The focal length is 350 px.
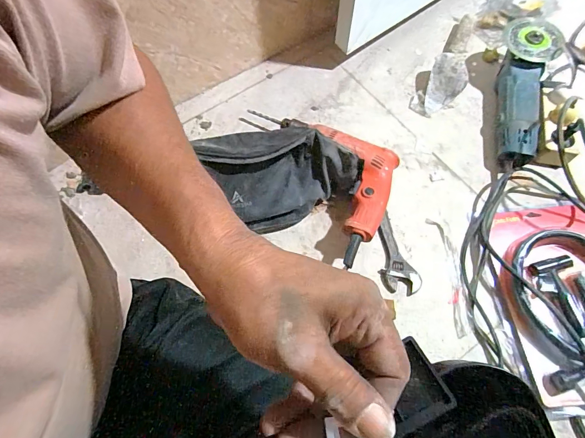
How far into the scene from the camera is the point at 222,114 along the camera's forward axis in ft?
2.219

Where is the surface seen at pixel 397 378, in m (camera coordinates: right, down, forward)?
(0.057, 0.087, 0.191)

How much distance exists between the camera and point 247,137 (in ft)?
1.780

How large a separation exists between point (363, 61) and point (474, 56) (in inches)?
8.82

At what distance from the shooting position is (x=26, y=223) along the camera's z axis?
7.30 inches

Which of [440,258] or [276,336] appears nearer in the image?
[276,336]

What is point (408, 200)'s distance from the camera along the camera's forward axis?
60.3 cm

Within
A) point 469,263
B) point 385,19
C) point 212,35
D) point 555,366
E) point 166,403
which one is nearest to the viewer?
point 166,403

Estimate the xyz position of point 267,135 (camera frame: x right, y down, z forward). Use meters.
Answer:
(-0.038, -0.129, 0.541)

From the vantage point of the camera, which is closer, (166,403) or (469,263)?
(166,403)

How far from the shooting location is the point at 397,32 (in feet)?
2.510

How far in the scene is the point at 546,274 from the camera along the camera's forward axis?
1.672 feet

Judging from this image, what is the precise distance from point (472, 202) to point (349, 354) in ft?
1.615

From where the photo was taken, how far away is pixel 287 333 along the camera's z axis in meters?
0.172

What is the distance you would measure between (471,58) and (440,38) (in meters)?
0.083

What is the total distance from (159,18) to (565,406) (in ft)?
2.587

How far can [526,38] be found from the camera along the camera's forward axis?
629mm

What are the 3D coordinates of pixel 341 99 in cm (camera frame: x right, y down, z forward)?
(9.6, -23.6, 69.4)

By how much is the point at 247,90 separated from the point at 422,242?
43.9 cm

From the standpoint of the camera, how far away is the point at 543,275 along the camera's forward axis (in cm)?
51.0

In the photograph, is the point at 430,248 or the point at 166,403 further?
the point at 430,248

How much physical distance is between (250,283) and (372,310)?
0.218 feet

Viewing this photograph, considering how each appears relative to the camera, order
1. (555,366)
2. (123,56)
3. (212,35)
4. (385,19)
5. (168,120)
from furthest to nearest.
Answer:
(385,19) → (212,35) → (555,366) → (168,120) → (123,56)
